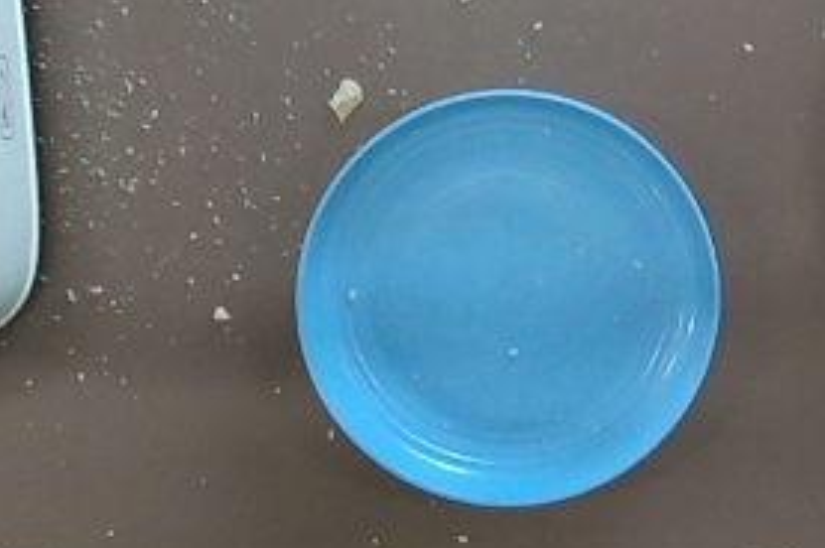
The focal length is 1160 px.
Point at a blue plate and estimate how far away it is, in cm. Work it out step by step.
Pixel: (507, 269)
Opposite edges: (299, 297), (719, 297)
Apparent span = 719 - 299 = 420 px
True span: about 19.7 cm
Distance = focal length * true span / apparent span = 1160 * 19.7 / 420 = 54.4 cm
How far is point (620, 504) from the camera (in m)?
0.571
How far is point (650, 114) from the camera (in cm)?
55.4
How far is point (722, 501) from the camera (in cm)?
57.0
